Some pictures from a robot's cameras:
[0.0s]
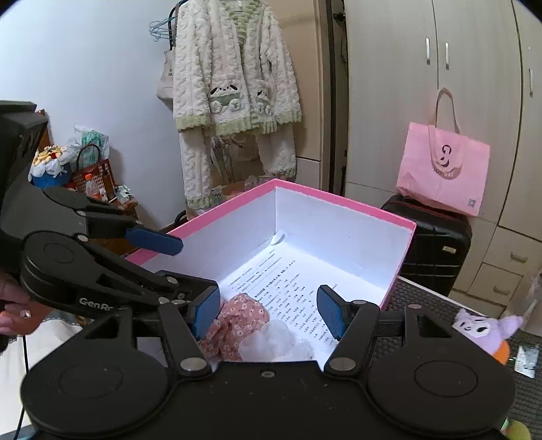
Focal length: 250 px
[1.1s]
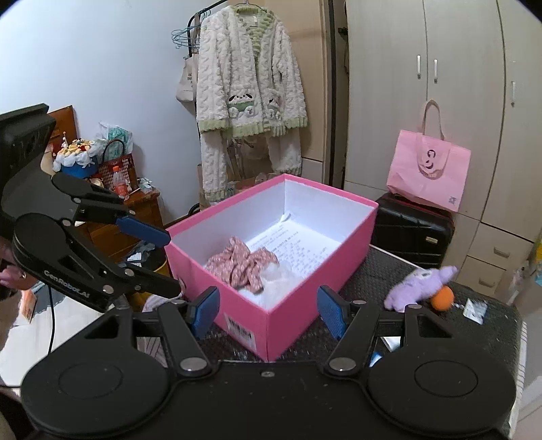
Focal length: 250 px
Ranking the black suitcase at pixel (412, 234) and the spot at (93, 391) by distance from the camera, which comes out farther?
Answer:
the black suitcase at pixel (412, 234)
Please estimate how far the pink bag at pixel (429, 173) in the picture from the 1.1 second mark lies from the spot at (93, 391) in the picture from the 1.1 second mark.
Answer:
104.6cm
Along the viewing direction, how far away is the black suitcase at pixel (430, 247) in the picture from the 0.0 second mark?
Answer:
71.1cm
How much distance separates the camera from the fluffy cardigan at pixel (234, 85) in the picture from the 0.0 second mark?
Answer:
81.8cm
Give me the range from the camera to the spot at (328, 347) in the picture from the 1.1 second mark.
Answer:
30.2cm
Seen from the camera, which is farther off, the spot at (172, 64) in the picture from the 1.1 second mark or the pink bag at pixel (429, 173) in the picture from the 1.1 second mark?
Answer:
the spot at (172, 64) in the picture from the 1.1 second mark
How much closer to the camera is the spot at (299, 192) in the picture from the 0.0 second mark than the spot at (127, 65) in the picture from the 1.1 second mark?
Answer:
67.7cm
